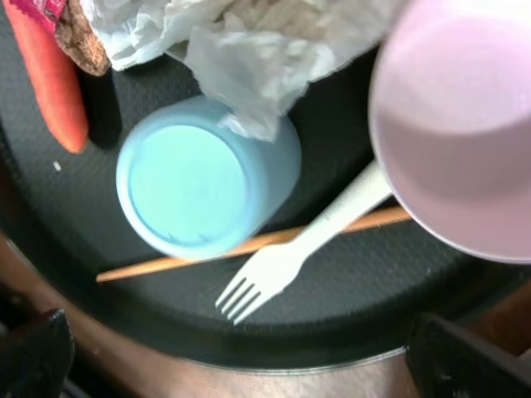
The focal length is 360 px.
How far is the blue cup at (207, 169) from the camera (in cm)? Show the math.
Physical size: about 5.9 cm
Endpoints: (185, 257), (224, 105)
Size in the image = sqrt((224 - 185)^2 + (257 - 105)^2) = 157 px
Distance = focal length * physical size / size in the image = 360 * 5.9 / 157 = 13.5 cm
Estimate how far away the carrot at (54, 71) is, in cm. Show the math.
Physical size: about 2.4 cm
Endpoints: (31, 79), (73, 65)
Size in the image = sqrt((73 - 31)^2 + (79 - 65)^2) = 44 px
Distance = focal length * physical size / size in the image = 360 * 2.4 / 44 = 19.6 cm
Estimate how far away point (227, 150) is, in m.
0.125
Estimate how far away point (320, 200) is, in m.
0.204
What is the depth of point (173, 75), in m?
0.204
